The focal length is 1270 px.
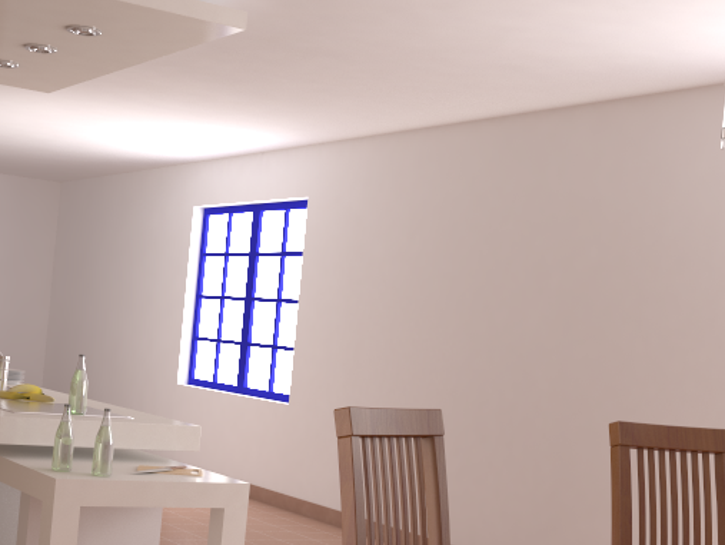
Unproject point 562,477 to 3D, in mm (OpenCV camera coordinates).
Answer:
(1007, 1035, 6470)

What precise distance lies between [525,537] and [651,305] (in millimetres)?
1417

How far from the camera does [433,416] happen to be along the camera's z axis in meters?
2.65

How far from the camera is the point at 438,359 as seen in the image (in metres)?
7.39

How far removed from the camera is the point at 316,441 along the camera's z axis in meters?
8.33

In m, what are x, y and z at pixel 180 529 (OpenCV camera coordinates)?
(-1.05, 1.49, 7.23)

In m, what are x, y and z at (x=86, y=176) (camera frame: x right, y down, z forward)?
(-2.61, -0.91, 11.89)

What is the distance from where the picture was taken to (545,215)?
6794 millimetres

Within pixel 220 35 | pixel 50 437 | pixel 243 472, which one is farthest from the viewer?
pixel 243 472

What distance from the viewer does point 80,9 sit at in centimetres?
487

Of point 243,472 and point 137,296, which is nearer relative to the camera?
point 243,472

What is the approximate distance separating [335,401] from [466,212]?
1654mm

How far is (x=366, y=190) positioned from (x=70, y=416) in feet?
12.4

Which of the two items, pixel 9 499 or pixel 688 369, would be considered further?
pixel 688 369

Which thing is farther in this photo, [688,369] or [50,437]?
[688,369]

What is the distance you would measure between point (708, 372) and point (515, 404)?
1265 mm

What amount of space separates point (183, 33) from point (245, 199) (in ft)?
14.3

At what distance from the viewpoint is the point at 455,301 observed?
732cm

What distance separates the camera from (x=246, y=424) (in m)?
9.11

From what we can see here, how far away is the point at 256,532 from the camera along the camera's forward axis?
7418 millimetres

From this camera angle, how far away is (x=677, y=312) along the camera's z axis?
19.7 ft

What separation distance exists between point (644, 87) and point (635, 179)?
17.5 inches

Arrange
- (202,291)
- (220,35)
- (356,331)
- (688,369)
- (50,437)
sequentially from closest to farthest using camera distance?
1. (50,437)
2. (220,35)
3. (688,369)
4. (356,331)
5. (202,291)
